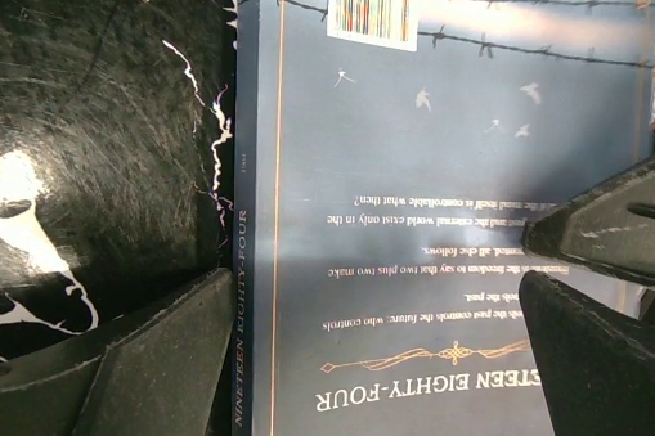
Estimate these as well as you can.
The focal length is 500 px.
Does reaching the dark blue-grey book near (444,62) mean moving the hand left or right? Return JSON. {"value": "right"}
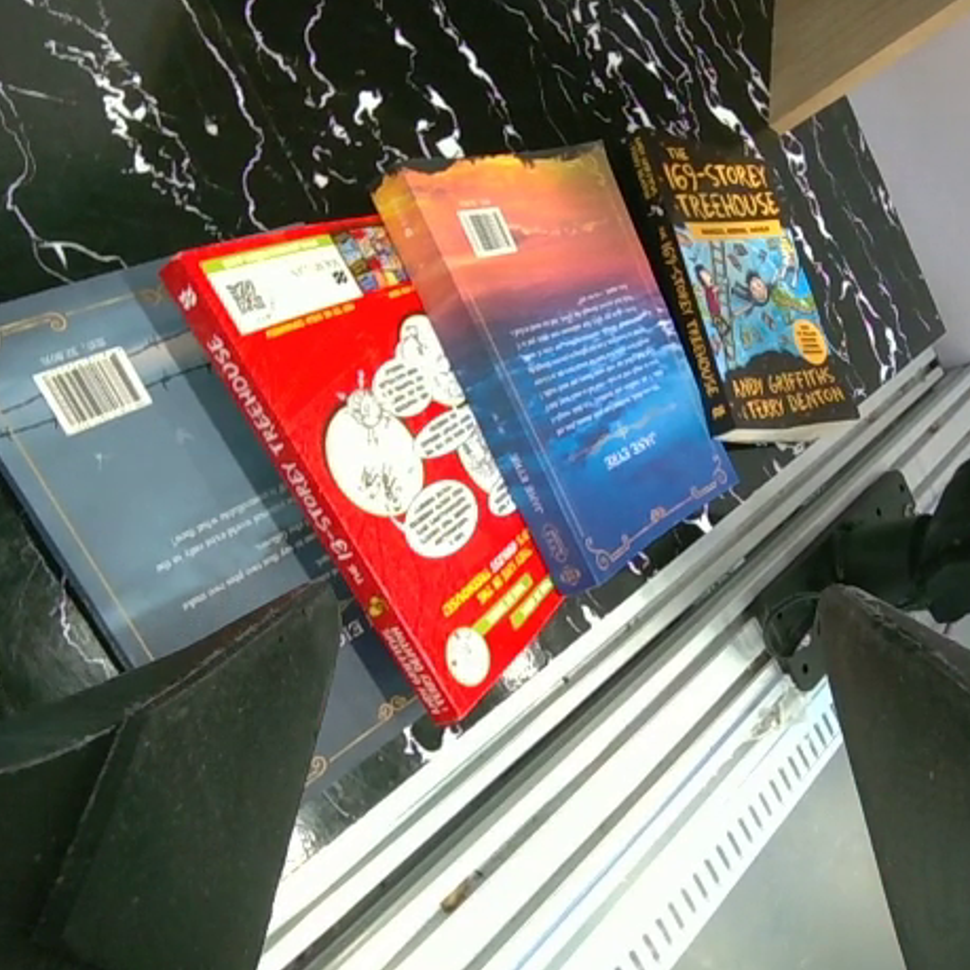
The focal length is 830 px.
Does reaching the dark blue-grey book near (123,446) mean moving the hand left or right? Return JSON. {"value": "left"}
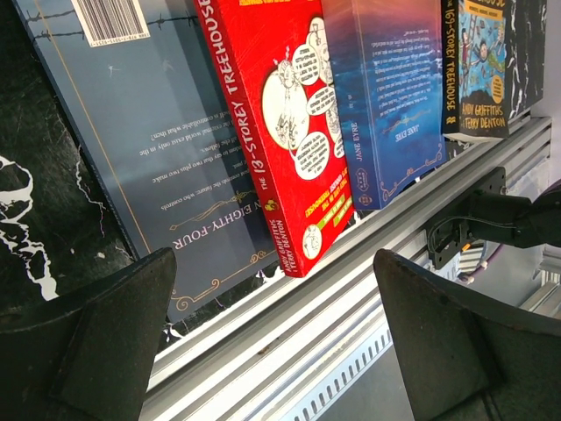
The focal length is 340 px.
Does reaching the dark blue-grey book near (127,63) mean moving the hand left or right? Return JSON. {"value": "left"}
